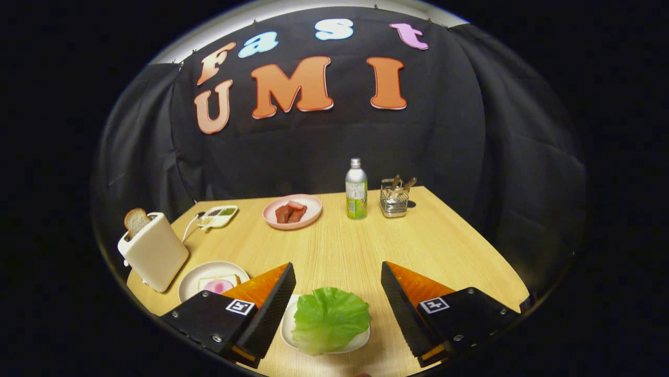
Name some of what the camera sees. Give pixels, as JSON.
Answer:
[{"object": "toaster", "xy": [154, 251]}, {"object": "leafy greens", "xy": [330, 318]}]

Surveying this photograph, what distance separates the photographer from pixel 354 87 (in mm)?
579

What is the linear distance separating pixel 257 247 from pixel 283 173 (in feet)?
1.57

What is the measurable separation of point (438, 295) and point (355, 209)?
1.353ft

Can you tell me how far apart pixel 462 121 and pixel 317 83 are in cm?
67.3

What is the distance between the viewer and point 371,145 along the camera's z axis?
0.70 m

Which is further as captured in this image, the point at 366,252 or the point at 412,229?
the point at 412,229

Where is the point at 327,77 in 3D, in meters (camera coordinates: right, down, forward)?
(-0.050, -0.568, 0.560)

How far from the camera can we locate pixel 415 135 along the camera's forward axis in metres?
0.66

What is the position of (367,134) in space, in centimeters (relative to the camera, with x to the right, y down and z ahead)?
(11.8, -29.3, 67.8)

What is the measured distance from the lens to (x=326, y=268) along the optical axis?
32.9 cm

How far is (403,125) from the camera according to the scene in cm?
64.8

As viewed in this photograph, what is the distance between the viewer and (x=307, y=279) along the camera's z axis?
301 mm

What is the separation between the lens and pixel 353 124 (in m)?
0.66

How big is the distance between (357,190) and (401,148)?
39.5cm

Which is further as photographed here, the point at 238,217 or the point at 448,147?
the point at 448,147

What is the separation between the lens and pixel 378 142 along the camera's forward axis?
2.266 ft

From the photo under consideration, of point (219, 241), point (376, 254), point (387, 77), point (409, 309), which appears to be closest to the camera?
point (409, 309)
